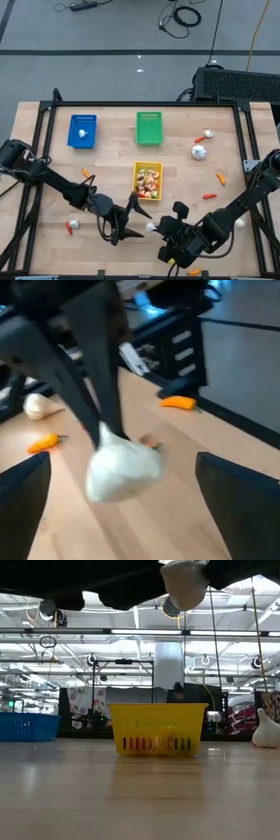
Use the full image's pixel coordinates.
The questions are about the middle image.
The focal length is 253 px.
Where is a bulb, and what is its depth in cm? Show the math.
Pixel: (120, 467)
Endpoints: (89, 460), (158, 478)
Apparent span = √((158 - 89)² + (478 - 460)²) = 71 px
Actual span ≈ 3.2 cm
Distance from the camera = focal length × actual span / apparent span = 253 × 3.2 / 71 = 11.4 cm
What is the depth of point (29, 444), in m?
0.40
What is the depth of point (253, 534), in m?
0.07
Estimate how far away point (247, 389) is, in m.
1.49
